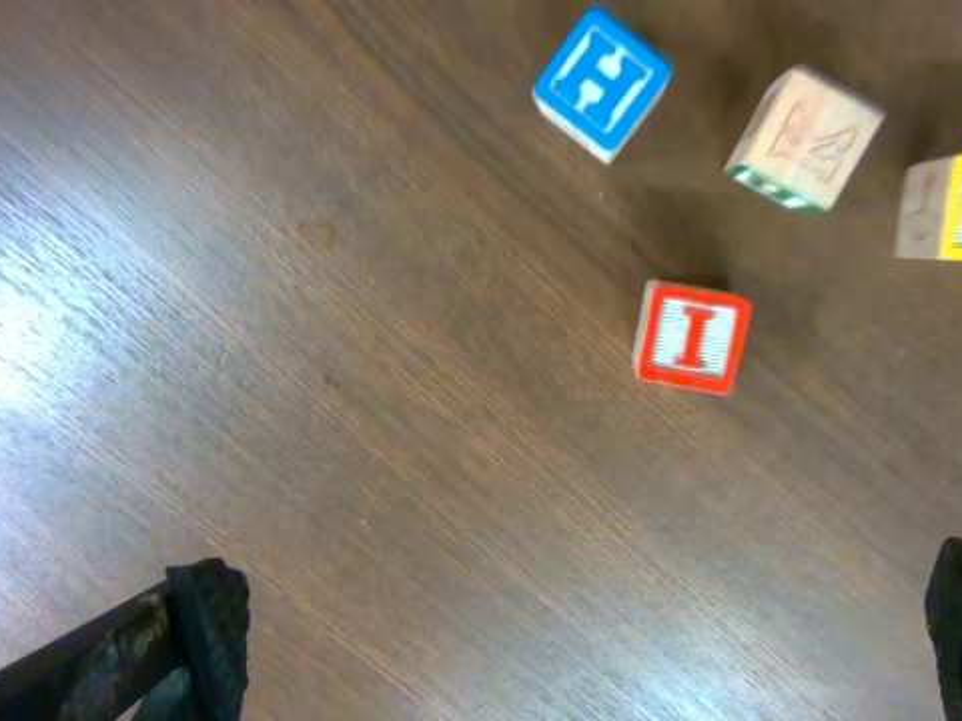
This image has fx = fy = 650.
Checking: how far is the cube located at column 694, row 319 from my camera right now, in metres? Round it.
I'd estimate 0.20 m.
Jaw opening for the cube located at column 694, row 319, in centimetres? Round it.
About 3 cm across.
